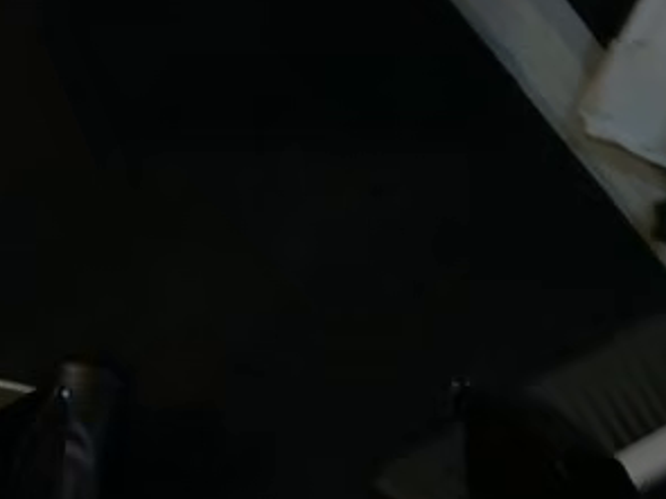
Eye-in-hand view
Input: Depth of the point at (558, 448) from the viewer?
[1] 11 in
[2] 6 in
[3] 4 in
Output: [3]
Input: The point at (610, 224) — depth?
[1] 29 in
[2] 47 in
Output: [1]
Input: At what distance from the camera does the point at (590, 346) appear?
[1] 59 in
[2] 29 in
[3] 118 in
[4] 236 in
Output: [2]
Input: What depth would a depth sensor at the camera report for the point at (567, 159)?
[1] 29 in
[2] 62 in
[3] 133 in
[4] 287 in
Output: [1]
